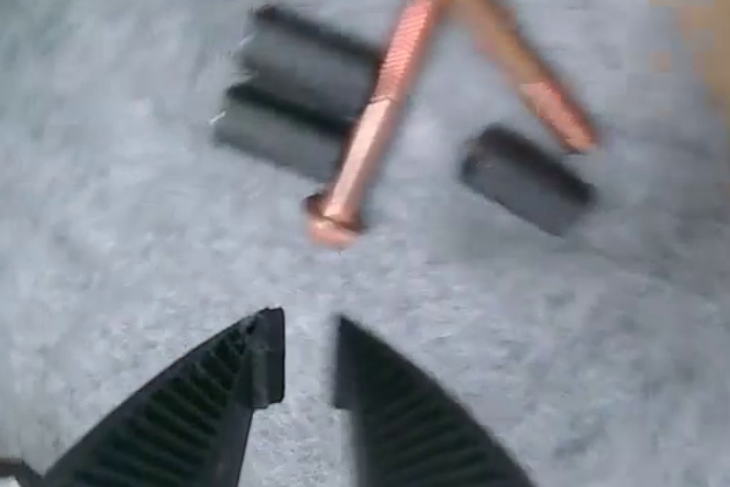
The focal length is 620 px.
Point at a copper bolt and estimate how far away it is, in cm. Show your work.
Pixel: (336, 207)
Edge pixels: (324, 243), (409, 0)
Apparent size = sqrt((409 - 324)^2 + (243 - 0)^2) = 257 px
Actual size ≈ 7.0 cm
Depth = focal length * actual size / apparent size = 620 * 7.0 / 257 = 16.9 cm
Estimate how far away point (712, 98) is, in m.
0.17
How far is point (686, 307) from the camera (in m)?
0.20
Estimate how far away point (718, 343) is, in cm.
21.0
